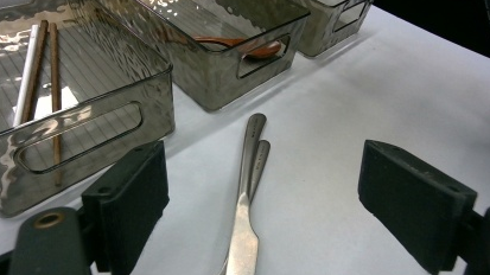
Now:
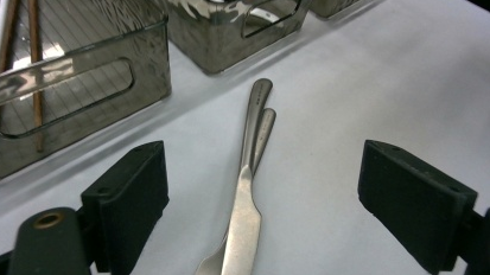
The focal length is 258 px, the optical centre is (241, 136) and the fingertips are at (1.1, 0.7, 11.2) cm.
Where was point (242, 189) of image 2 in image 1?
[240, 214]
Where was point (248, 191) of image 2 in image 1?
[246, 216]
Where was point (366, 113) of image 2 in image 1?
[353, 140]
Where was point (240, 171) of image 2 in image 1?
[238, 198]
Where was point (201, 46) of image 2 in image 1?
[201, 87]
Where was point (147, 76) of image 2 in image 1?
[154, 115]
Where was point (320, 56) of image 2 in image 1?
[310, 91]
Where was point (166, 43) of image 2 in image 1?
[171, 87]
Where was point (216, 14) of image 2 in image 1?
[214, 60]
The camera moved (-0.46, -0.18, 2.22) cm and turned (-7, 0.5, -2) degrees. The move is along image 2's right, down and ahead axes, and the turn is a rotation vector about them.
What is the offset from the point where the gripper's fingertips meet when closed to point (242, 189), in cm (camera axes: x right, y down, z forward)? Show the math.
Same point in image 1: (240, 214)
Lens distortion: small
Without the rotation = (240, 214) rotated by (7, -0.5, 2) degrees = (236, 181)
Shift in y = 181 − 189 = -8 px, too small to triangulate
Estimated depth ≈ 18.7 cm
Right of the camera = (x − centre x) × depth ÷ focal length = (242 − 241) × 18.7 ÷ 258 = 0.1 cm
Down from the camera = (y − centre y) × depth ÷ focal length = (189 − 136) × 18.7 ÷ 258 = 3.8 cm
Offset = (right, down, depth) − fingertips = (0.1, 3.8, 18.7) − (1.1, 0.7, 11.2) = (-1.0, 3.1, 7.5) cm
Between the fingers? no
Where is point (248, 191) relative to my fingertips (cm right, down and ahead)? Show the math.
Same point in image 1: (246, 216)
Lens distortion: small
Without the rotation = (246, 216) rotated by (7, -0.5, 2) degrees = (241, 183)
Shift in y = 183 − 191 = -8 px, too small to triangulate
Estimated depth ≈ 18.6 cm
Right of the camera = (x − centre x) × depth ÷ focal length = (248 − 241) × 18.6 ÷ 258 = 0.5 cm
Down from the camera = (y − centre y) × depth ÷ focal length = (191 − 136) × 18.6 ÷ 258 = 4.0 cm
Offset = (right, down, depth) − fingertips = (0.5, 4.0, 18.6) − (1.1, 0.7, 11.2) = (-0.6, 3.3, 7.4) cm
Between the fingers? no
